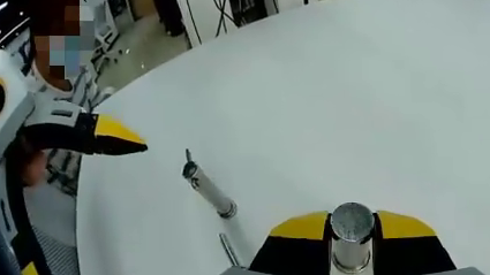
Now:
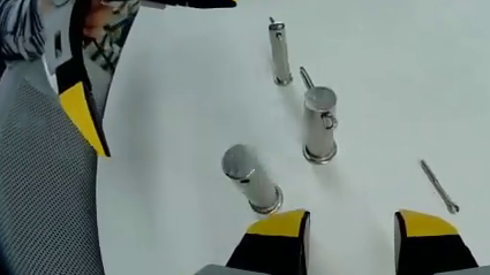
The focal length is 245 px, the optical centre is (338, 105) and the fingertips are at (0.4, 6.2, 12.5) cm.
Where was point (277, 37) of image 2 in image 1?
[194, 182]
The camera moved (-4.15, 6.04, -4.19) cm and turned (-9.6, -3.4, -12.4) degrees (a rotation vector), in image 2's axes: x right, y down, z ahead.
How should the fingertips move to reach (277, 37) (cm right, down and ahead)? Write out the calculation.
Match in image 1: (194, 182)
Lens distortion: too large to triangulate
Depth ≈ 18.5 cm
Right of the camera ≈ -4.9 cm
Down from the camera ≈ -5.5 cm
Offset = (right, down, depth) - fingertips = (-4.9, -5.5, 18.5) - (0.4, 6.2, 12.5) = (-5.3, -11.7, 6.0) cm
Would the fingertips close on that exact spot? no
